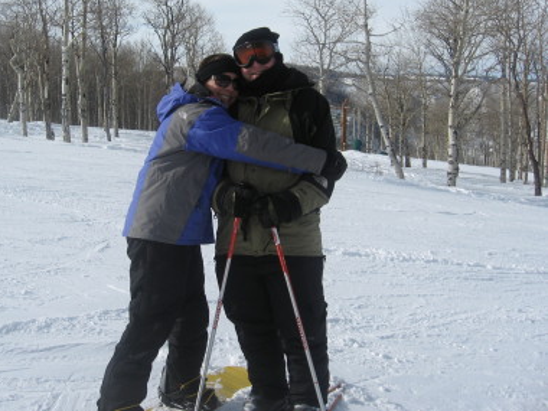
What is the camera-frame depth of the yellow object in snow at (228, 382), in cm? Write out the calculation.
Edges: (207, 386), (247, 372)
Real size across the view ~ 27.0 cm
Apparent size = sqrt((247 - 207)**2 + (386 - 372)**2) = 42 px
Focal length ~ 520 px
Distance from the camera = focal length * real size / apparent size = 520 * 27.0 / 42 = 334.3 cm
